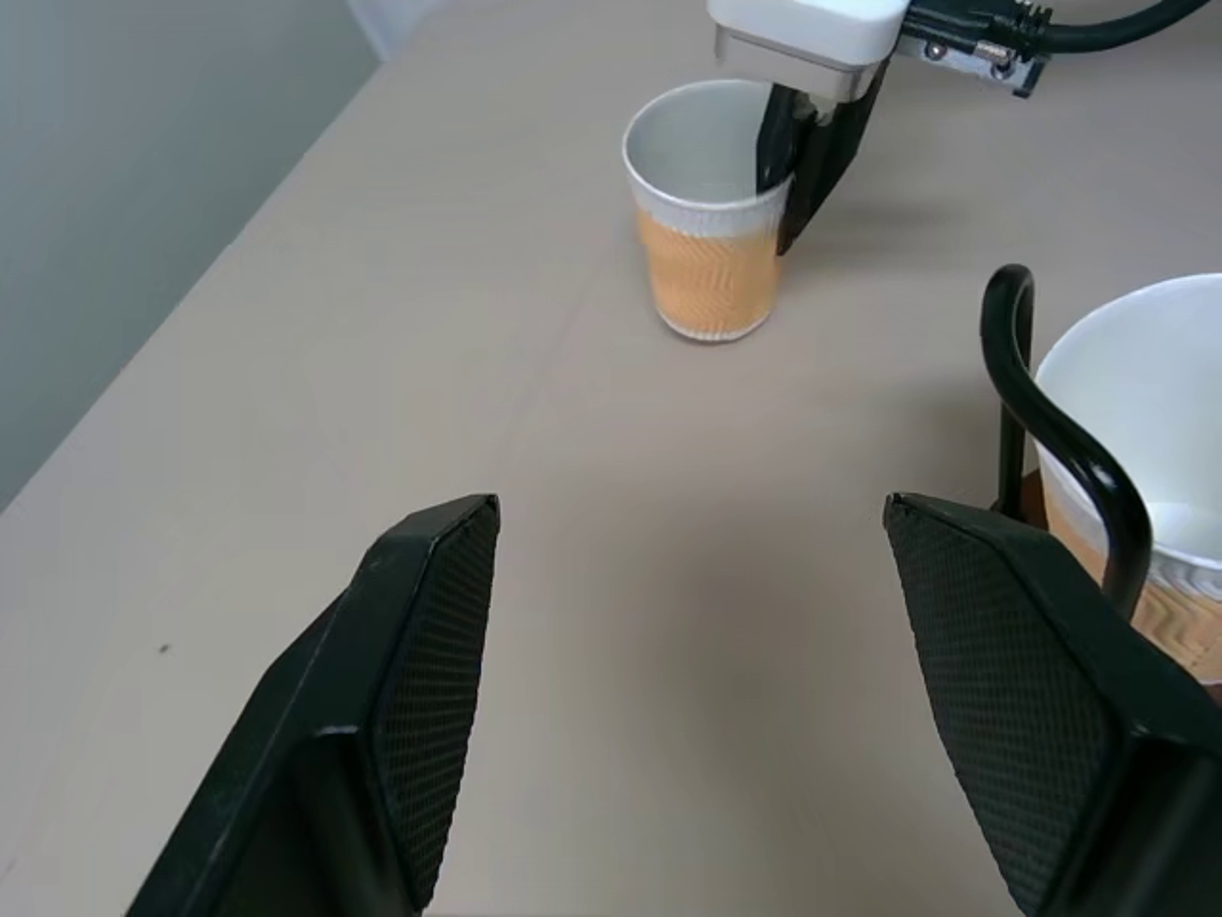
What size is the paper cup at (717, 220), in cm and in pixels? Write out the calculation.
Physical span ≈ 10.7 cm
Opposite edges: (688, 87), (742, 335)
Span in the image = √((742 - 688)² + (335 - 87)²) = 254 px
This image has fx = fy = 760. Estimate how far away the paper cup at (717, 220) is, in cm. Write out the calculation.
Depth = focal length · physical span / span in the image = 760 · 10.7 / 254 = 32.0 cm
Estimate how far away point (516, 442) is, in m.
0.368
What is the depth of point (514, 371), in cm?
39.8
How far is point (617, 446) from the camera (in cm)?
34.4
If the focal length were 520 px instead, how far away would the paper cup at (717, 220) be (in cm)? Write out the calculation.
Depth = focal length · physical span / span in the image = 520 · 10.7 / 254 = 21.9 cm
